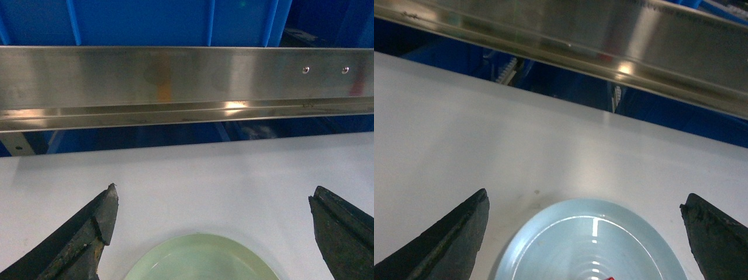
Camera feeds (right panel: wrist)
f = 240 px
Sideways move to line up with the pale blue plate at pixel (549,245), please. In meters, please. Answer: 0.026 meters left, more or less.
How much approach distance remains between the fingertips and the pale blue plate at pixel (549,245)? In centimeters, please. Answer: Roughly 7.5 centimeters ahead of the tips.
